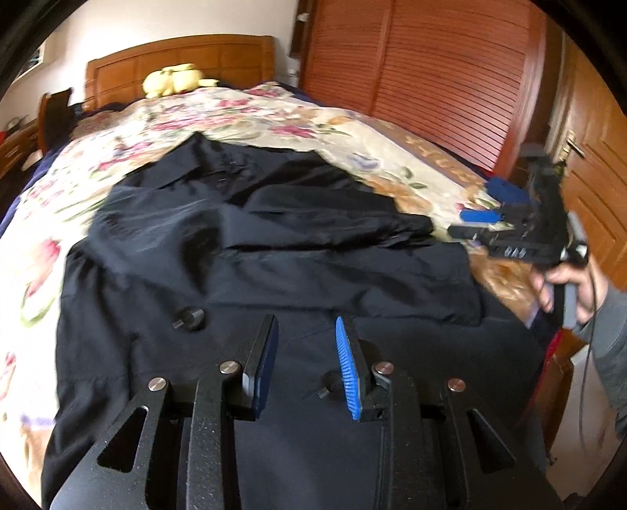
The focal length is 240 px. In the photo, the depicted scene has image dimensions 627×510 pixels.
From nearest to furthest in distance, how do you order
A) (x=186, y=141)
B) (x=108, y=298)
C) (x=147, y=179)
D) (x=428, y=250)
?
(x=108, y=298)
(x=428, y=250)
(x=147, y=179)
(x=186, y=141)

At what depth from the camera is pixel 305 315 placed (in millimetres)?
198

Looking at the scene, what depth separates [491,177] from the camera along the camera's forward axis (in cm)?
45.4

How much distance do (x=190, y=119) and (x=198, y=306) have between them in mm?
912

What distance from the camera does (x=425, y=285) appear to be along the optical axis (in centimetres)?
22.1

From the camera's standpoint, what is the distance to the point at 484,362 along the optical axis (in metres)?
0.162

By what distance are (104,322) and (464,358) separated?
1.049 feet

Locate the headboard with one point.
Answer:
(184,59)

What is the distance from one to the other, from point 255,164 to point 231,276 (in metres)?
0.269

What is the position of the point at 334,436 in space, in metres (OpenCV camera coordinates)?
(0.016, 0.103, 0.120)

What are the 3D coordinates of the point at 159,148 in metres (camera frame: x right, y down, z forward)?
(-0.397, -0.313, 0.509)

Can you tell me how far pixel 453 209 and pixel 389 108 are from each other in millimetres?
745

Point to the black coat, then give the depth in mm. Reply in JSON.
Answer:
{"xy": [243, 251], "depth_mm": 254}

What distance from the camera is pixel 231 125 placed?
64.7 cm

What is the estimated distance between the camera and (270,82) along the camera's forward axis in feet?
4.354

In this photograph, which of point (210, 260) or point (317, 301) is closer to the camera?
point (317, 301)

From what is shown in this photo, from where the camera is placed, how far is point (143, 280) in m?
0.204

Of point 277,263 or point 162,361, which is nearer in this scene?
point 162,361

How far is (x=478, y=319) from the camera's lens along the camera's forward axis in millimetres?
197
